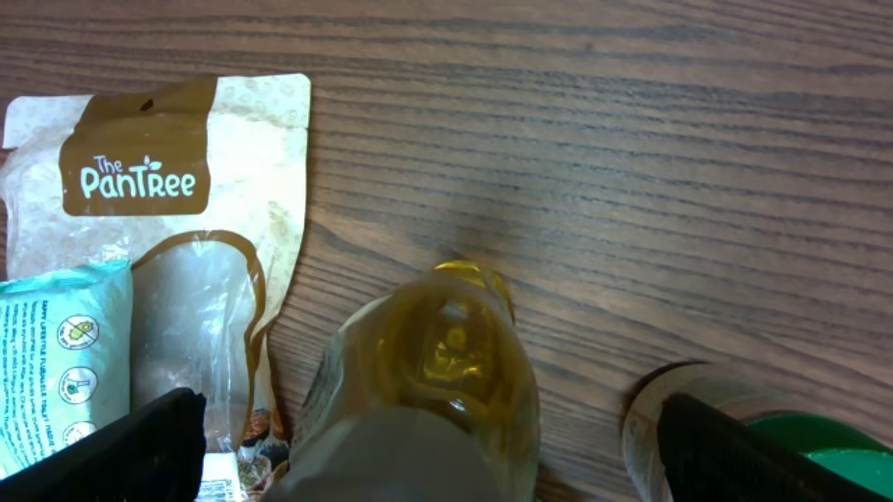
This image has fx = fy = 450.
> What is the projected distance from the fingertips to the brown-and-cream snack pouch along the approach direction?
approx. 4.8 inches
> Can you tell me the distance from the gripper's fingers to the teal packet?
approx. 6.2 inches
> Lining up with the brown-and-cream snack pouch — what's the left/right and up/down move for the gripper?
5.1 inches to the left / 0.6 inches up
